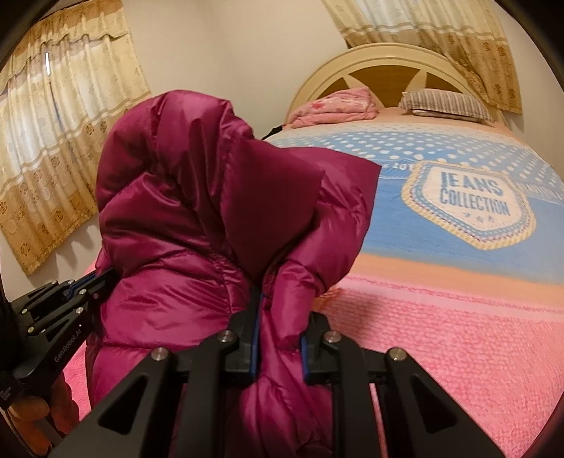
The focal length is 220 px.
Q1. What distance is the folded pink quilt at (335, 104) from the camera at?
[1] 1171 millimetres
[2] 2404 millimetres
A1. 1

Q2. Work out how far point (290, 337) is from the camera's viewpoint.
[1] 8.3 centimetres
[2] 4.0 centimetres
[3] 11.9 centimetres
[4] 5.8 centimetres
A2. 1

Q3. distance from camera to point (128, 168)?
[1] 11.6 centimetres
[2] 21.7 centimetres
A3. 1

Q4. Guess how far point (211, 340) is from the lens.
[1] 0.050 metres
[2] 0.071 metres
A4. 2

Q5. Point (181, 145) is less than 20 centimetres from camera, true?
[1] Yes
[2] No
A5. 1

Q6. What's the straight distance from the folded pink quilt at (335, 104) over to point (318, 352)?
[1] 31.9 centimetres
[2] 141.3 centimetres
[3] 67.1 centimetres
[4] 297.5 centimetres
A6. 2

